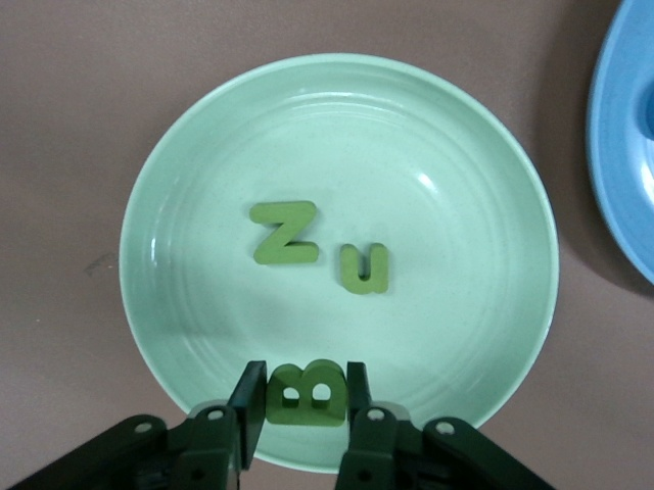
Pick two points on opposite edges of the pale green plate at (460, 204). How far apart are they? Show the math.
True size ≈ 19.0 cm
Edges: (123, 223), (557, 251)
Size in pixels = √((557 − 123)² + (251 − 223)²) = 435 px
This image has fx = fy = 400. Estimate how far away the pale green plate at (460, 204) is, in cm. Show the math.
Distance = focal length × true size ÷ size in pixels = 400 × 19.0 ÷ 435 = 17.5 cm
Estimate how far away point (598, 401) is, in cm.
21.5
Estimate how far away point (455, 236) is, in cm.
19.2
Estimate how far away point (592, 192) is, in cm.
19.0
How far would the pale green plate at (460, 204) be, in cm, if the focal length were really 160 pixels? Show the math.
Distance = focal length × true size ÷ size in pixels = 160 × 19.0 ÷ 435 = 7.0 cm
